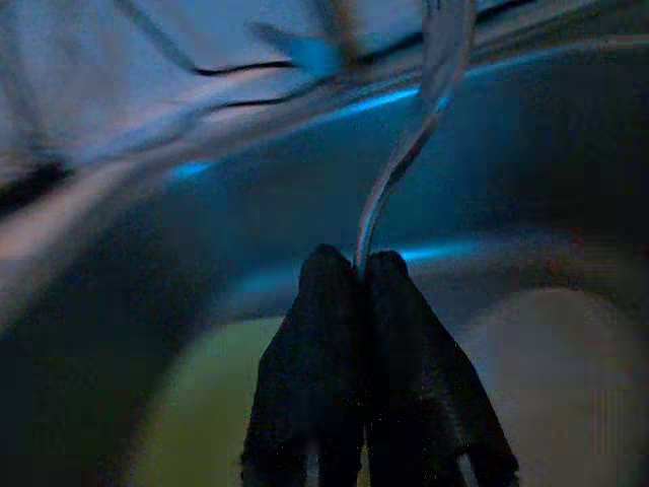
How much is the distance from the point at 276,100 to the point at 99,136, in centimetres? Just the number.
24.7
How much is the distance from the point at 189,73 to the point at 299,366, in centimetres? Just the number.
44.7
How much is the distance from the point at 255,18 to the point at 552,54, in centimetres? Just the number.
26.1
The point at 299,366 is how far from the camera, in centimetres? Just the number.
6.2
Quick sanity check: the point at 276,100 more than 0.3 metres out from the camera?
Yes
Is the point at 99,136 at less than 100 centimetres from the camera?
Yes
